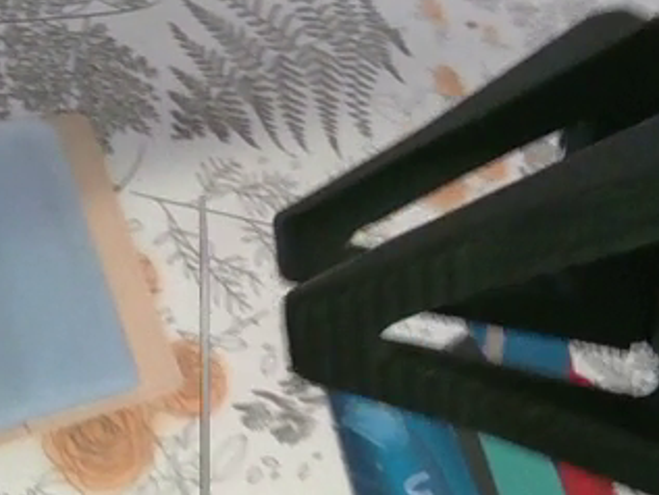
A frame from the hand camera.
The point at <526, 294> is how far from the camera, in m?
0.176 metres.

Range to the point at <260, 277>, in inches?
13.6 inches.

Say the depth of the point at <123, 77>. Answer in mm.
340 millimetres.

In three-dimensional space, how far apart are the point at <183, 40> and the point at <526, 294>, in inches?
9.2 inches.

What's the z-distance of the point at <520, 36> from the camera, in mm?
520 millimetres.

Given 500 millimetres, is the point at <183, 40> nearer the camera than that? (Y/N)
Y.

